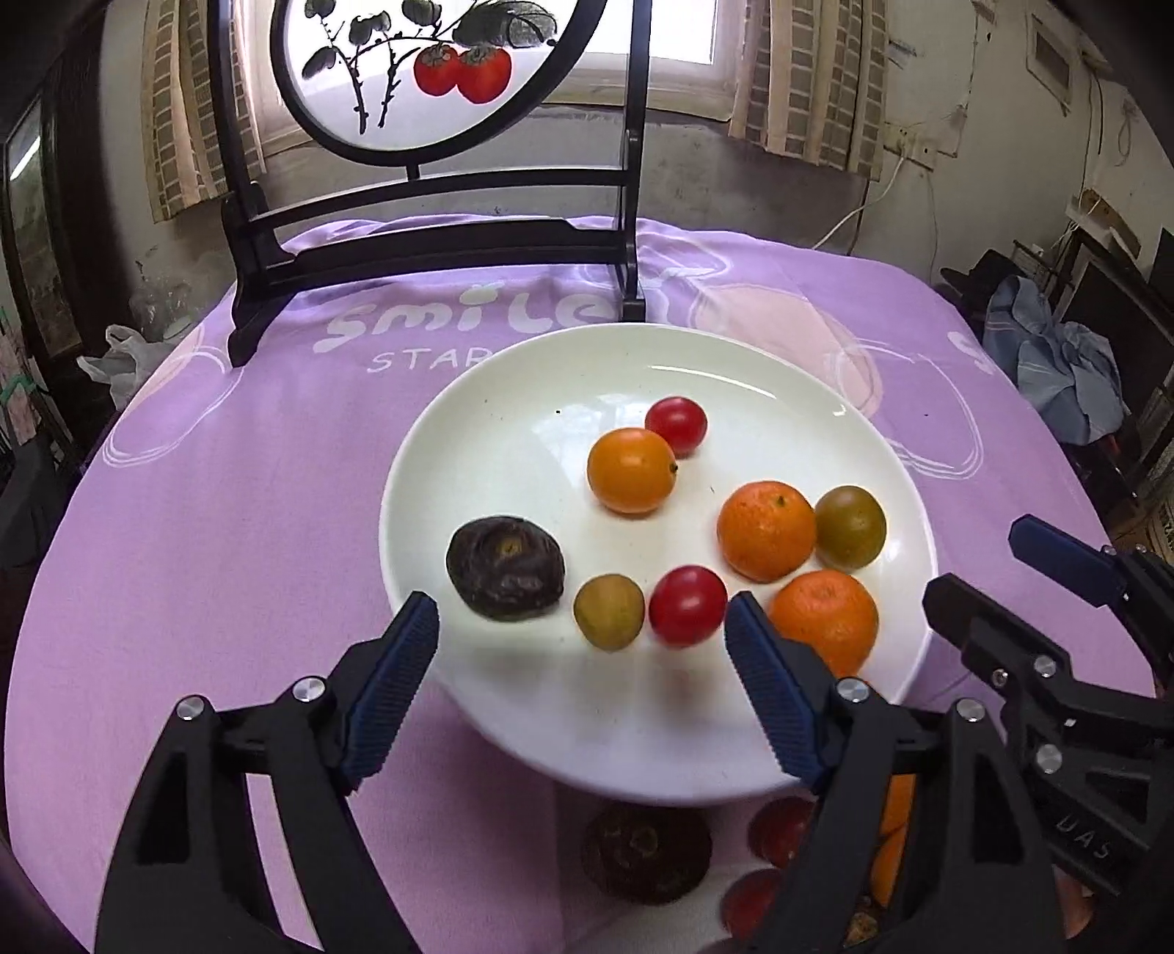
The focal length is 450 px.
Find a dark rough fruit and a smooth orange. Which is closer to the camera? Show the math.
Dark rough fruit: at (507, 568), depth ≈ 16.3 cm
Smooth orange: at (629, 461), depth ≈ 18.7 cm
Depths: 16.3 < 18.7
Closer: dark rough fruit
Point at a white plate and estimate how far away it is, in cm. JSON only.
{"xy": [642, 723], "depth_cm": 14.7}
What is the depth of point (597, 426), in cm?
24.8
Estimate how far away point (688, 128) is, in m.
0.702
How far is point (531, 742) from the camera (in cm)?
12.2
